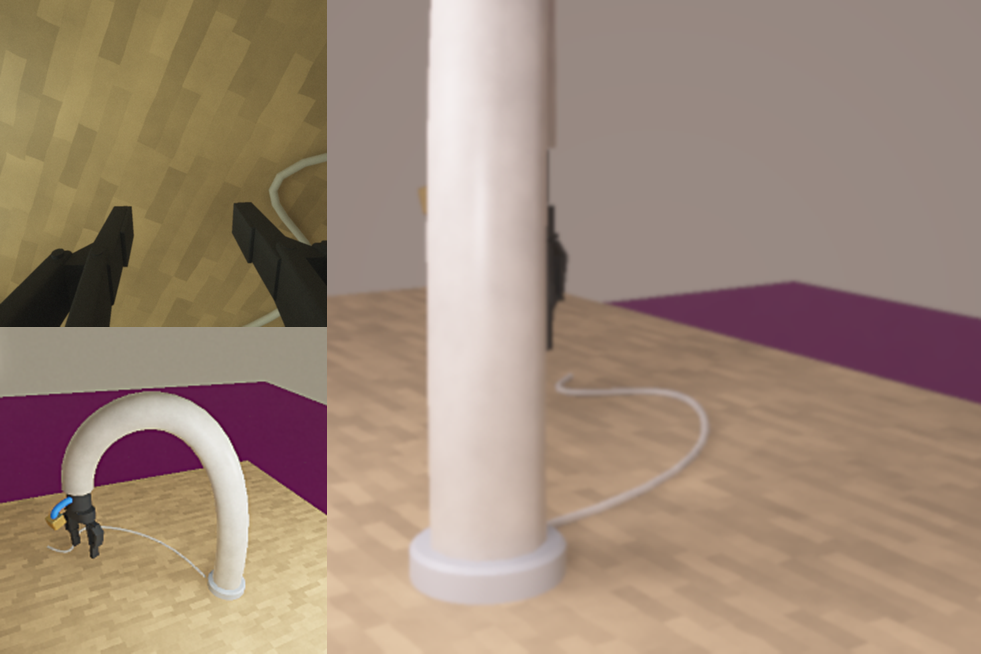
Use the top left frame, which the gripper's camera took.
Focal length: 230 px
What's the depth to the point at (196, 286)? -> 21.1 centimetres
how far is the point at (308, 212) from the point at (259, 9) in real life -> 15.3 centimetres
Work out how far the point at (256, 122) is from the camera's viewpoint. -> 16.6 centimetres
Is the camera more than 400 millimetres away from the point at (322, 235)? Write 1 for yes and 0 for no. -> 0
